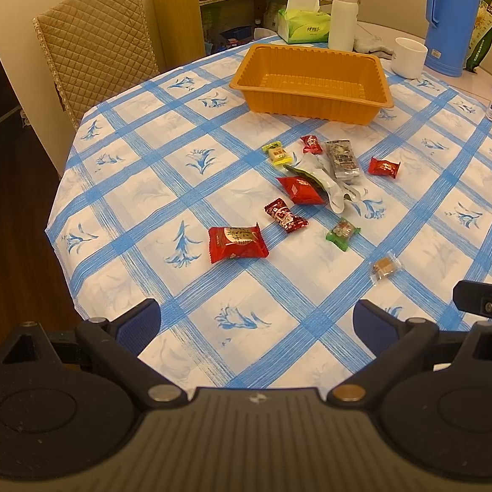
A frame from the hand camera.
[request] If the frame were rotated by two half-turns, where would the large red packet at pixel (237, 243) sit relative to the silver bar, left or right?
[reply] left
[request] In a NumPy image array indexed as img[row, col] with row 0 at the top, is the row index of the large red packet at pixel (237, 243) larger than that of the silver bar?
[reply] yes
[request] Suppose a robot labels objects in order along a horizontal pass, and the green candy at pixel (343, 233) gets a later label than the large red packet at pixel (237, 243). Did it start at the left or right?
[reply] left
[request] Which way should I slide the picture under the crop box to centre the green candy at pixel (343, 233), right or left?
[reply] left
